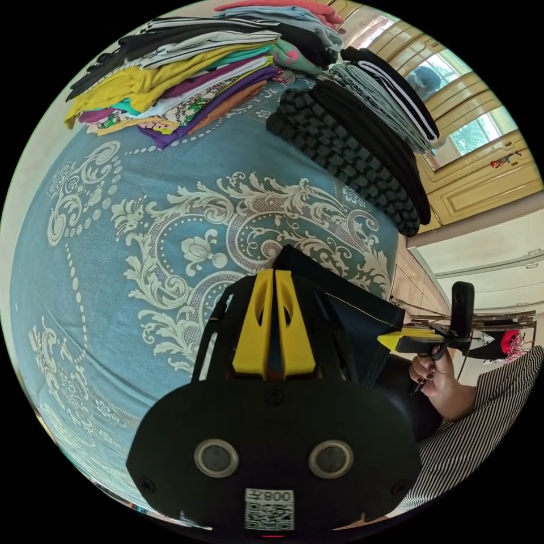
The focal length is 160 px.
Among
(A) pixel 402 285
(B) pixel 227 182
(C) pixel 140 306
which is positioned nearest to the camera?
(C) pixel 140 306

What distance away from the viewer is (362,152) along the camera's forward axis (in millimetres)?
280

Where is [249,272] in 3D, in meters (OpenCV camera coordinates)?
(-0.046, -0.006, 0.279)

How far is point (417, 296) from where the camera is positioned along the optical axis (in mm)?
1683

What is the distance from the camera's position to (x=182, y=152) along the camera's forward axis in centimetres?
26.3

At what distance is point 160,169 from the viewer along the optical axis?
0.25m

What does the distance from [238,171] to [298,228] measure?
181 mm

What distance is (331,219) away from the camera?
34.4 cm

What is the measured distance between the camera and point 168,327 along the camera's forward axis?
23.2cm

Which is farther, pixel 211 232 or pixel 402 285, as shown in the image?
pixel 402 285

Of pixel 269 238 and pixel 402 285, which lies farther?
pixel 402 285

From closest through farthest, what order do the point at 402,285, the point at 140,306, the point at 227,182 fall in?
the point at 140,306 → the point at 227,182 → the point at 402,285

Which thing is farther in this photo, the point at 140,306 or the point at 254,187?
the point at 254,187

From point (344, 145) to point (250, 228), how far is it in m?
0.31

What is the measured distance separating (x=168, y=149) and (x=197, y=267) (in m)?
0.31

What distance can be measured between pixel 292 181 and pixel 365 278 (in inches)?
11.23

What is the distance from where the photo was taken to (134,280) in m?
0.22

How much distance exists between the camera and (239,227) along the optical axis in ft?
0.93

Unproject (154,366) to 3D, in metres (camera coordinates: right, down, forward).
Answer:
(-0.222, 0.168, 0.214)

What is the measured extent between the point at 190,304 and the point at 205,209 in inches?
6.82

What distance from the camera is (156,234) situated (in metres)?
0.24

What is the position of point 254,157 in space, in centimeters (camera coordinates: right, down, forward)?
(-4.8, -27.5, 30.9)

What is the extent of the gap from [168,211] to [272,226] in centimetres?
20.7
